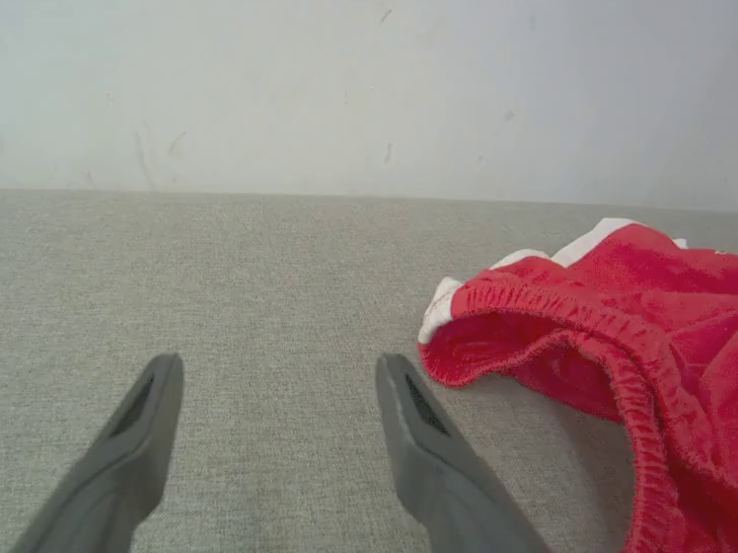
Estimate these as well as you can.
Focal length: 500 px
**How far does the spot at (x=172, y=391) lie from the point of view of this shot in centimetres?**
I'd say 8.9 cm.

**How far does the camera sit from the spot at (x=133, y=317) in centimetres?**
Roughly 23.4 cm.

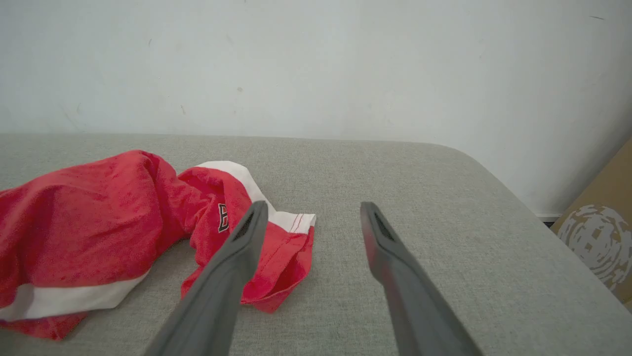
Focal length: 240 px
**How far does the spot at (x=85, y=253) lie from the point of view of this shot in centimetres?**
I'd say 15.3 cm.

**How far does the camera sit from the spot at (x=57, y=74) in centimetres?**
Roughly 46.2 cm.

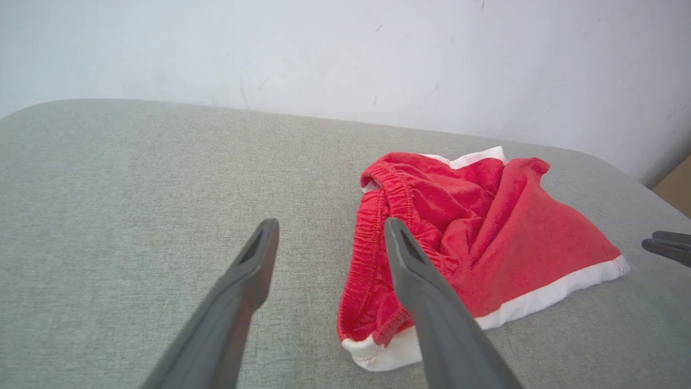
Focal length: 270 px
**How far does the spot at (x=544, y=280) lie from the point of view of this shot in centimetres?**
I'd say 23.1 cm.

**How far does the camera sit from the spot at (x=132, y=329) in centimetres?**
Roughly 15.5 cm.

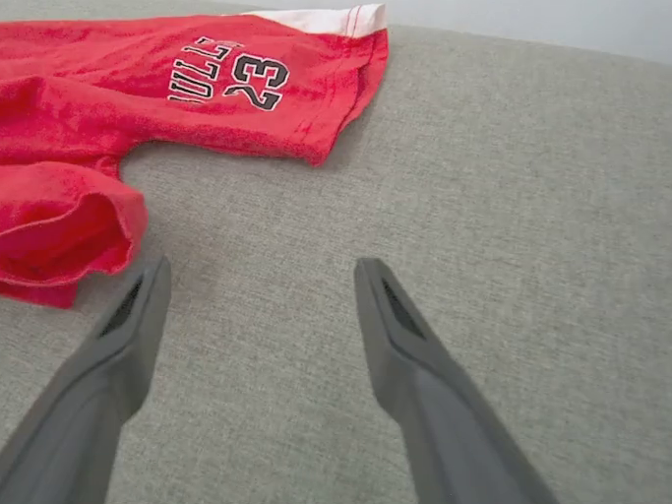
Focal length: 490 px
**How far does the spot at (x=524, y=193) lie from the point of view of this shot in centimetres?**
I'd say 22.7 cm.

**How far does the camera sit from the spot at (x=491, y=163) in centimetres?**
Roughly 23.9 cm.

